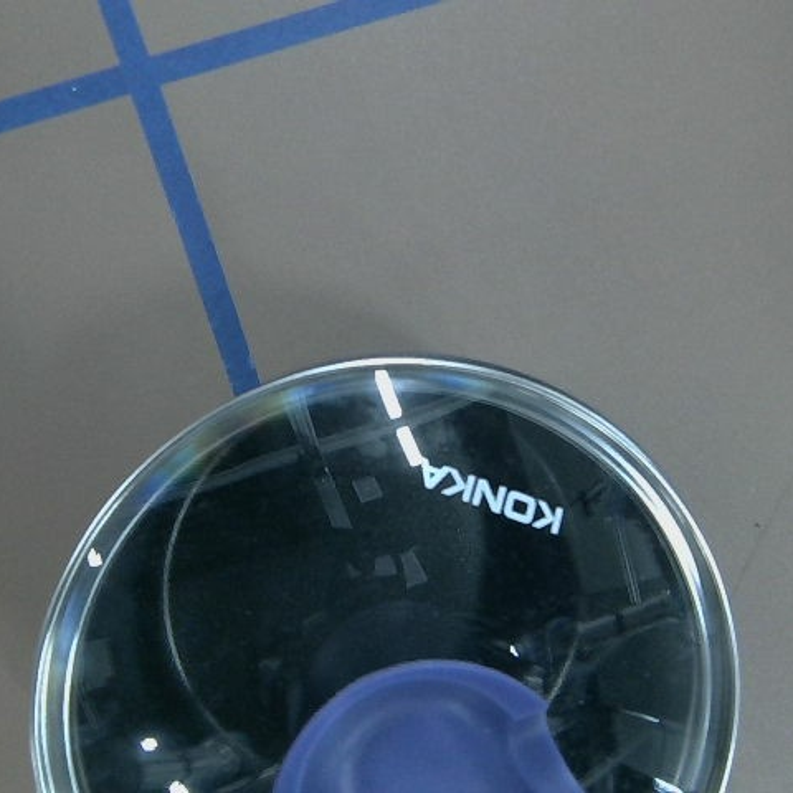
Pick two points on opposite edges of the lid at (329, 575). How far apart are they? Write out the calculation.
Physical span: about 17.8 cm
Edge pixels: (65, 575), (716, 575)
Apparent span = 716 - 65 = 651 px
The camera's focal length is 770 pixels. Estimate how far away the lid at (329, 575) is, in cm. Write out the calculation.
Distance from the camera = focal length * physical span / apparent span = 770 * 17.8 / 651 = 21.1 cm
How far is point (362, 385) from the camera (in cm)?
21.7
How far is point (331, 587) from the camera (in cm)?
23.2
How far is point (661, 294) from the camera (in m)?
0.282
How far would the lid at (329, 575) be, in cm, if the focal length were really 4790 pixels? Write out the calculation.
Distance from the camera = focal length * physical span / apparent span = 4790 * 17.8 / 651 = 131.0 cm
